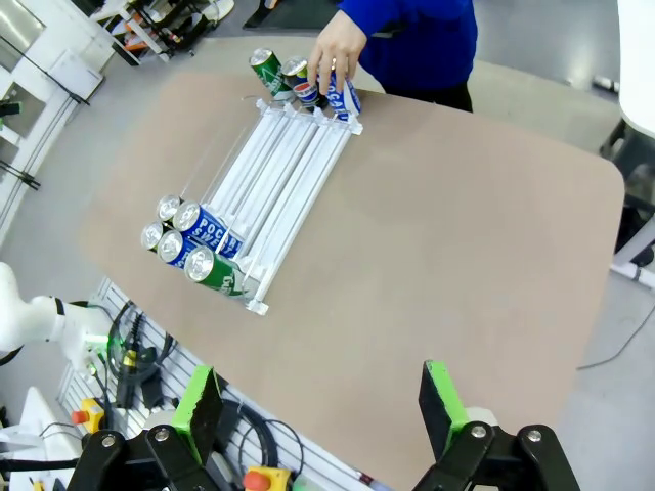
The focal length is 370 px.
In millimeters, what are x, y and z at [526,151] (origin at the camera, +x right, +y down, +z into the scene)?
(323, -168, 535)

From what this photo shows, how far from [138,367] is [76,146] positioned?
3072 millimetres

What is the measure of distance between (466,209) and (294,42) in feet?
7.07

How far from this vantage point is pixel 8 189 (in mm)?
2876

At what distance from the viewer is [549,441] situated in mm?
80

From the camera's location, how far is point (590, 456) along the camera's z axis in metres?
1.00

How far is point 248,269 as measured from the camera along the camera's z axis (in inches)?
24.87

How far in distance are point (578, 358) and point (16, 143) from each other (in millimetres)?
4445

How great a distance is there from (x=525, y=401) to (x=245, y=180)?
0.61 meters

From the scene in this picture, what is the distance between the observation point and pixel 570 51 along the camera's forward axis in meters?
1.50

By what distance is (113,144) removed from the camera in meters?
2.56

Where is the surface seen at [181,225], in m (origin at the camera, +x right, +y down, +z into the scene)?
(-0.224, -0.045, 0.539)

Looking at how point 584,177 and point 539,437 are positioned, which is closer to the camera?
point 539,437

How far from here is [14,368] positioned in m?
2.26

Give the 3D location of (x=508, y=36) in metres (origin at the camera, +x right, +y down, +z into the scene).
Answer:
(1.002, -1.221, 1.660)

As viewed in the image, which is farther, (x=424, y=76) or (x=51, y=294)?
(x=51, y=294)

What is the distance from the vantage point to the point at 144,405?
787 mm

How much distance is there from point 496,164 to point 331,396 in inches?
17.46

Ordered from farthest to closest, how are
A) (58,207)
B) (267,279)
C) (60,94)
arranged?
1. (60,94)
2. (58,207)
3. (267,279)

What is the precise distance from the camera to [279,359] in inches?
22.48

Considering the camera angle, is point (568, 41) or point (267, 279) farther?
point (568, 41)

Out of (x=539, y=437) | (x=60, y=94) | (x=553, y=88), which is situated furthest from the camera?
(x=60, y=94)

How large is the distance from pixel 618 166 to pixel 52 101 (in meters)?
4.57
